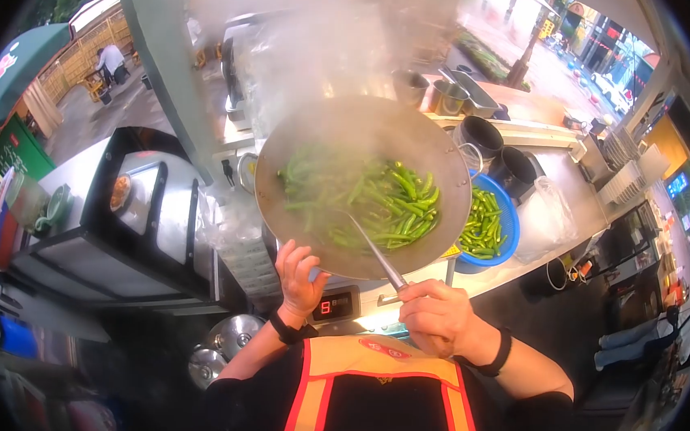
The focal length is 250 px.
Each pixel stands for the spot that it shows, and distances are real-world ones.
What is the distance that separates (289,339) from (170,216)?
1.905 ft

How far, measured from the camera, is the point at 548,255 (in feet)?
2.30

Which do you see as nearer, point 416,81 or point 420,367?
point 420,367

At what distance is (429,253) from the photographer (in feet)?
1.39

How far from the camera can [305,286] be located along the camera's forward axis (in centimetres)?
39.8

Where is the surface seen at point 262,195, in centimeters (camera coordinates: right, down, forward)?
(-16.0, -4.1, 46.9)

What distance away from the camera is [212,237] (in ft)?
2.30

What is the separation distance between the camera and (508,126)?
93.4cm

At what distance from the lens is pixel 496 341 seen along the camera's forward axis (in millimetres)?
256

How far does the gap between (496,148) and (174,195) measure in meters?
1.11

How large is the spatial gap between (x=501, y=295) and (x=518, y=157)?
1.14 metres

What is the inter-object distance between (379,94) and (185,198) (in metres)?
0.77

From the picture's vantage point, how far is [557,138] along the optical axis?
38.78 inches

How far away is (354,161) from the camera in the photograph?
553mm

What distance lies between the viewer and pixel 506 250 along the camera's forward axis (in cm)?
64.4

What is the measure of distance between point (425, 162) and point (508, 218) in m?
0.39

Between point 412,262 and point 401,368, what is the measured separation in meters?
0.19

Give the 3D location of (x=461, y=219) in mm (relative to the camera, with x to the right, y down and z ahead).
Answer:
(232, 7, 462)

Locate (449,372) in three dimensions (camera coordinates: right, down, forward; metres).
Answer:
(0.142, 0.210, 0.267)
